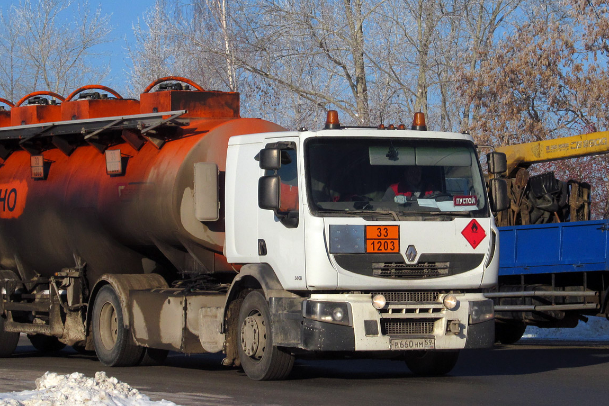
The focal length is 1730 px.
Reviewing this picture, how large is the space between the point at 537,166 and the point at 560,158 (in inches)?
771

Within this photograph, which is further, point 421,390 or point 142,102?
point 142,102

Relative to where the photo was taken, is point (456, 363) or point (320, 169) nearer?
point (320, 169)

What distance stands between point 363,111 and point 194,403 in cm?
3487

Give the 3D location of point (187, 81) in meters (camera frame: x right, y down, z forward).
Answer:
(-1.57, -1.63, 23.16)

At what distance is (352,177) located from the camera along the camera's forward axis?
1672 cm

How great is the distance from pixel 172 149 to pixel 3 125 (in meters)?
7.60

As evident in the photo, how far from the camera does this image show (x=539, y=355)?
24.1 metres

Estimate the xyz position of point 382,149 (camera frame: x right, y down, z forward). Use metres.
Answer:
(0.77, -0.53, 17.17)

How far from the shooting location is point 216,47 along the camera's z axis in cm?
5192

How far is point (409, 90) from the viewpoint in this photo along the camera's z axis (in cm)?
5015

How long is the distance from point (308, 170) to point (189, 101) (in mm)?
5216

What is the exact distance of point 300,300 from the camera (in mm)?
16584

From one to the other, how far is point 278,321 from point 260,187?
1.31 m

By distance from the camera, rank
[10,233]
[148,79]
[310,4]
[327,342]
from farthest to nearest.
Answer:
[148,79], [310,4], [10,233], [327,342]

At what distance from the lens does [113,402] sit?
13.5m

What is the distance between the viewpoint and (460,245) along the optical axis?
16992 mm

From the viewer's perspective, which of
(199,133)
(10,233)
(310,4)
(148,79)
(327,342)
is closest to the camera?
(327,342)

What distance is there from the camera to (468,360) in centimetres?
2315

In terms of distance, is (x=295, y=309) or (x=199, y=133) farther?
(x=199, y=133)

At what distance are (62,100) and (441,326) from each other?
37.3ft

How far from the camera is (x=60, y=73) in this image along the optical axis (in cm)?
7993

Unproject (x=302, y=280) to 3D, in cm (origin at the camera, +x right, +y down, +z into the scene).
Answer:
(-2, 73, 1638)
